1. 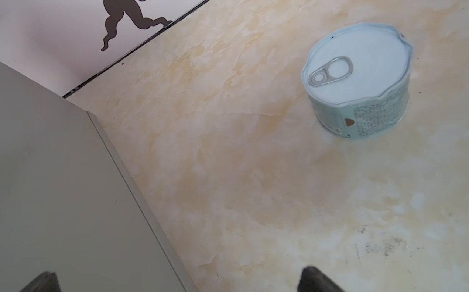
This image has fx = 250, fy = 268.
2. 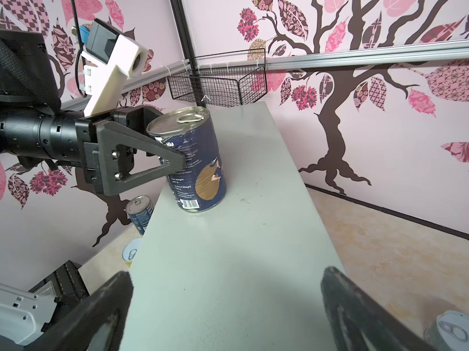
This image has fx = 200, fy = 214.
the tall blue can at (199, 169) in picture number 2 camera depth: 227 millimetres
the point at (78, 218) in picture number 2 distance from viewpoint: 674 millimetres
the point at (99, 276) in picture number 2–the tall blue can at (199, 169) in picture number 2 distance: 625 millimetres
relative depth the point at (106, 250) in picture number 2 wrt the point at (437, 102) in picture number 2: 212 millimetres
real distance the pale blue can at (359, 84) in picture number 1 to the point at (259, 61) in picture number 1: 159 millimetres
